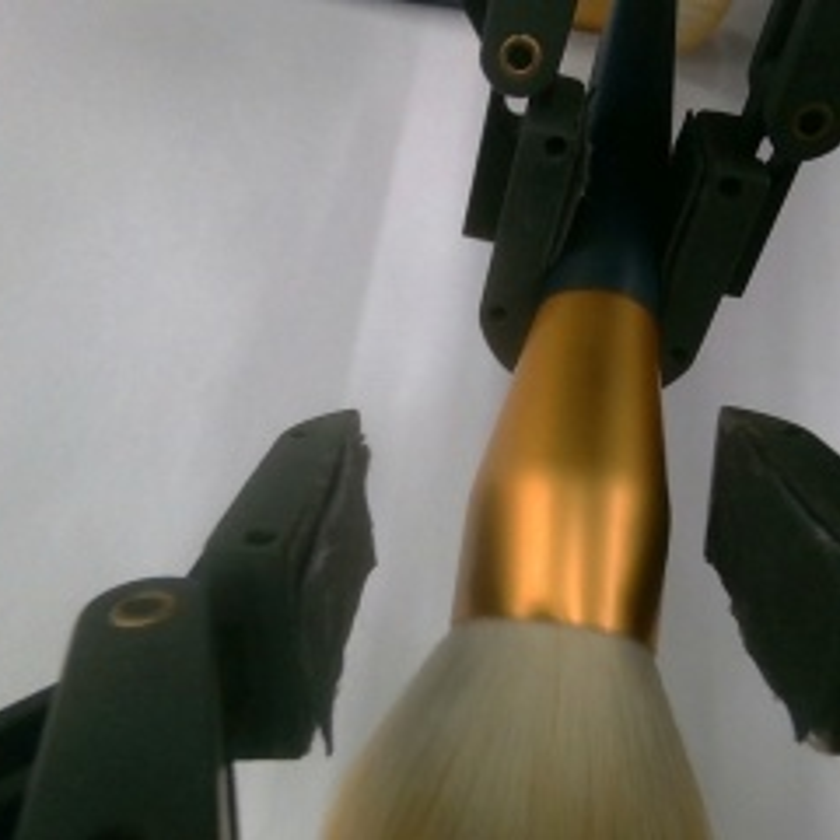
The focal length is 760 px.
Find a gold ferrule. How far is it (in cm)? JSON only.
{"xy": [572, 516], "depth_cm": 8.5}
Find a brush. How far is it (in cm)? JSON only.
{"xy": [523, 747], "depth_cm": 7.1}
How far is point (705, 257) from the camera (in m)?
0.11
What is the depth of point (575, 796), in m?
0.07
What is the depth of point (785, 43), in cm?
9.8
